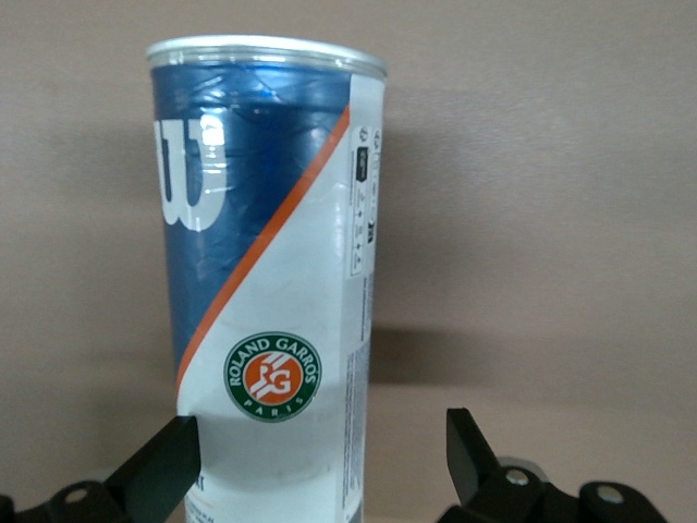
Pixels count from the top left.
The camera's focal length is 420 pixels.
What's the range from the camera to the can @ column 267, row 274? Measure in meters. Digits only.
0.117
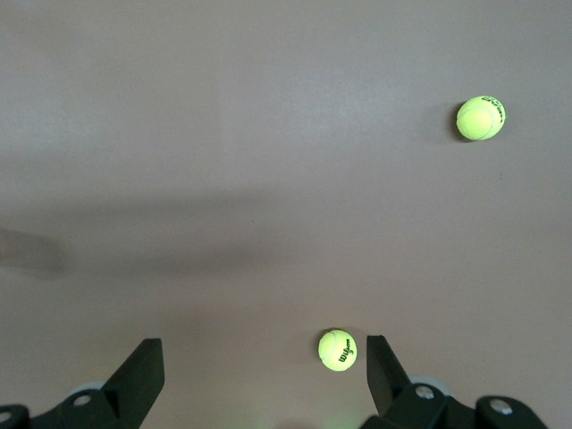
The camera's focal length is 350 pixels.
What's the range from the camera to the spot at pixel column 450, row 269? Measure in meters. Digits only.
0.620
